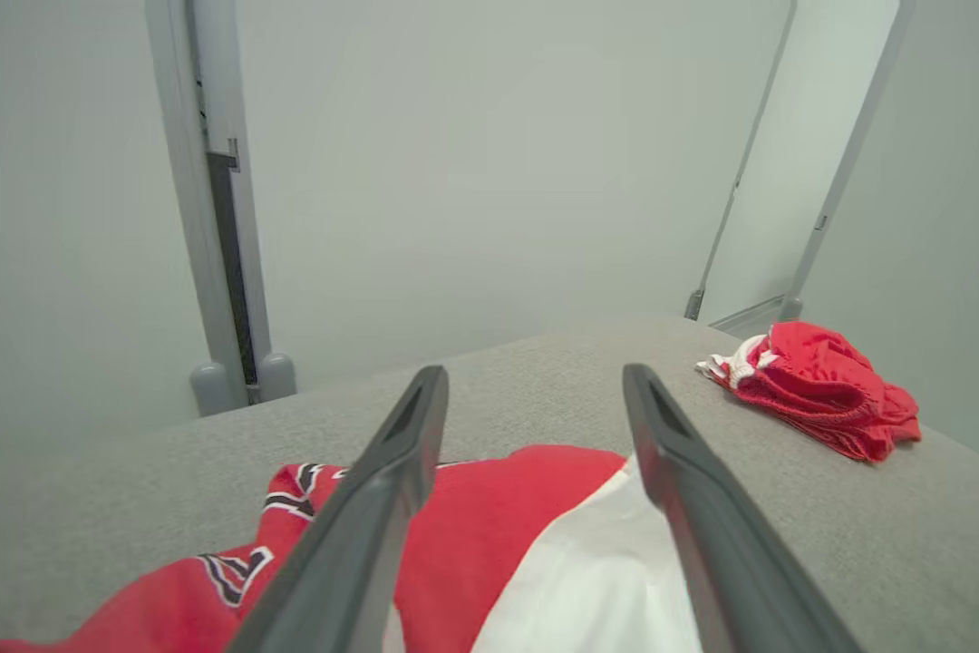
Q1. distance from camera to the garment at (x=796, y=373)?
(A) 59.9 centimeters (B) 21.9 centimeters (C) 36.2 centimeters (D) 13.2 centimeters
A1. (C) 36.2 centimeters

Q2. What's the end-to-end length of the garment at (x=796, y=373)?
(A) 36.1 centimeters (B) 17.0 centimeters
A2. (B) 17.0 centimeters

